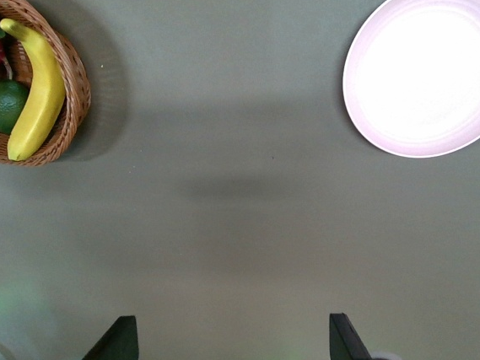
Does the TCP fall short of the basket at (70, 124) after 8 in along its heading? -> yes
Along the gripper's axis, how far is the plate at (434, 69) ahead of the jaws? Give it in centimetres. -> 24.6 cm
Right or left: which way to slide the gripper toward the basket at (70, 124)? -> left
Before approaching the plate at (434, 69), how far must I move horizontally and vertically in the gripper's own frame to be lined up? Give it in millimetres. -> 228 mm right; 190 mm up
